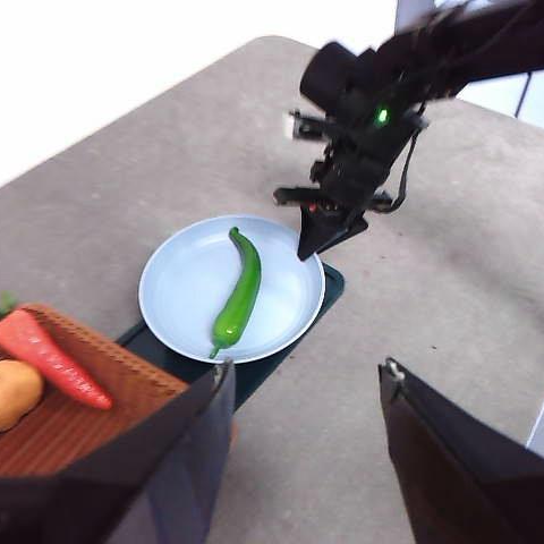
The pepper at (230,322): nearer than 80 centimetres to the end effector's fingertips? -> yes
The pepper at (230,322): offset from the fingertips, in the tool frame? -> left: 8.7 centimetres / down: 17.9 centimetres / forward: 40.0 centimetres
